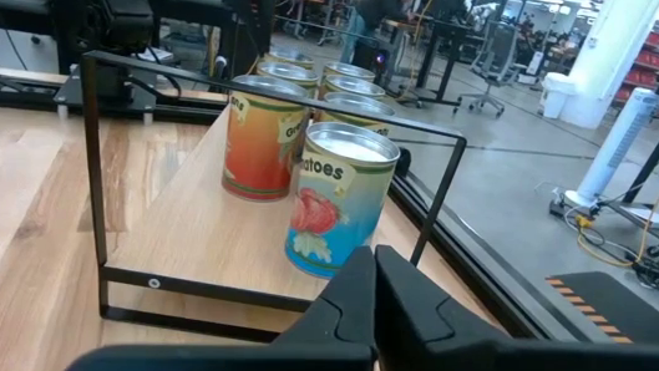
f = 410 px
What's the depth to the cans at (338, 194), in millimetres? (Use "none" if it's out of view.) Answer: 271 mm.
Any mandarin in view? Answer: No.
